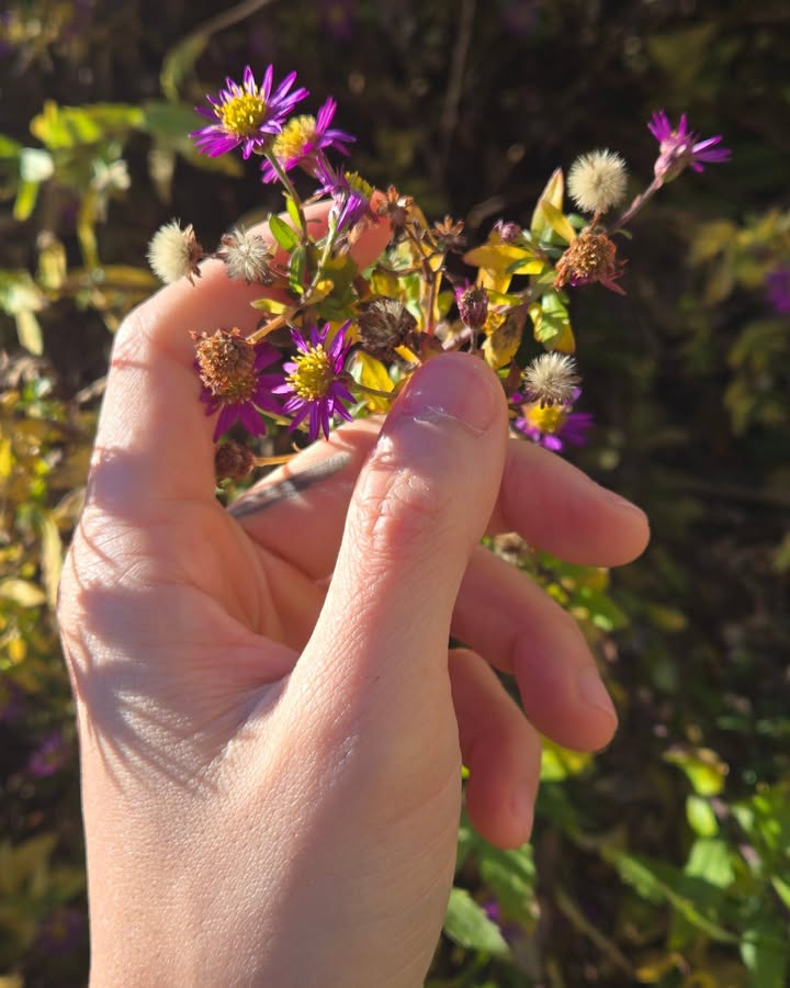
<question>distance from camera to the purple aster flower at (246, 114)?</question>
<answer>Roughly 23 cm.</answer>
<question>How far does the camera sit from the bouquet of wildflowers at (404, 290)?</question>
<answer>Estimated at 25 cm.</answer>
